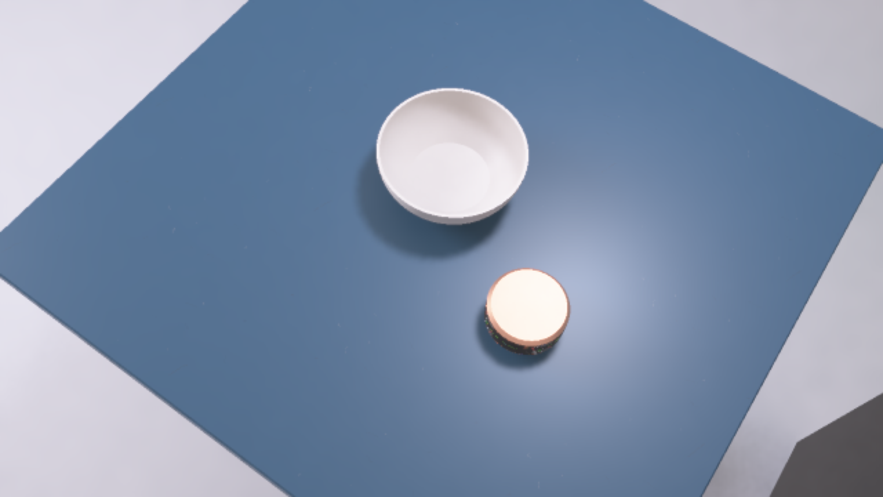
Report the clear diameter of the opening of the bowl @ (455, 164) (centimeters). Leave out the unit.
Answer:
16
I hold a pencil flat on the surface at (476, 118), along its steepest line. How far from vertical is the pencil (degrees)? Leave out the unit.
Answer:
32
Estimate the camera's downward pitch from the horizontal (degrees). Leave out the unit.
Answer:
64
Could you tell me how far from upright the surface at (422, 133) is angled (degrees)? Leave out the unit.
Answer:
46
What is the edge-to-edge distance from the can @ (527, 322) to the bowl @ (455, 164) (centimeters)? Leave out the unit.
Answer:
6
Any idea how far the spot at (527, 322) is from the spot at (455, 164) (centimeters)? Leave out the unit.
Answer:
22
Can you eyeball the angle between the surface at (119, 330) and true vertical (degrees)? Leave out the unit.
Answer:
90
